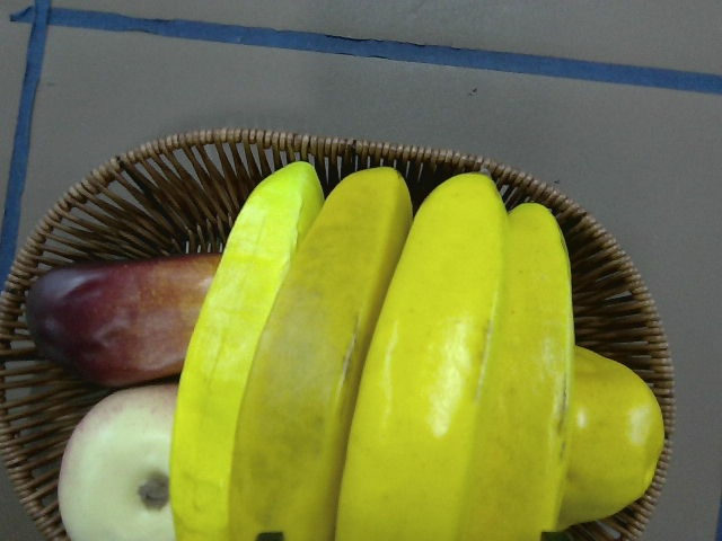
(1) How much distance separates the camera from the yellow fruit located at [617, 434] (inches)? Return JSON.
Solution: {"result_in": 7.6}
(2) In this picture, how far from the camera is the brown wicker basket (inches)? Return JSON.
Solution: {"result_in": 10.2}
